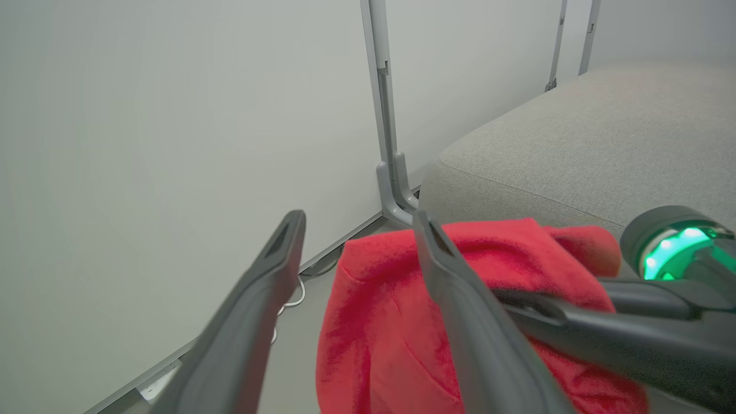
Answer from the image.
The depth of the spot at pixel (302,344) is 649 millimeters.
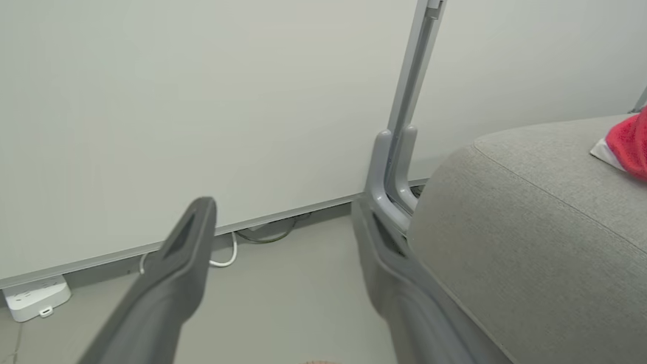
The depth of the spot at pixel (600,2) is 932 millimeters.
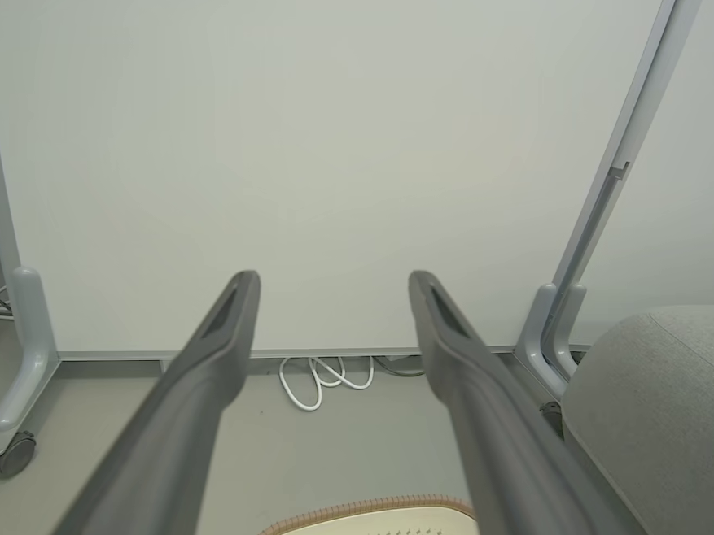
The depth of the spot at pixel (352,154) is 619 millimeters.
